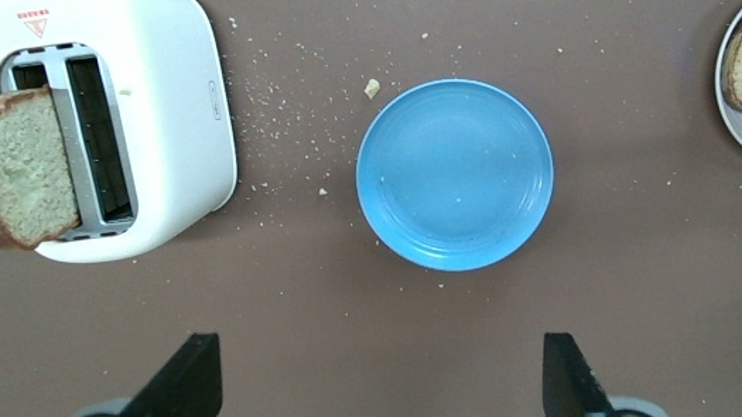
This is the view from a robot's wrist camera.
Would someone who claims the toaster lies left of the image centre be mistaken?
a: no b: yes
a
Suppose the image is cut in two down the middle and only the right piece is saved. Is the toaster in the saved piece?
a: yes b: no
b
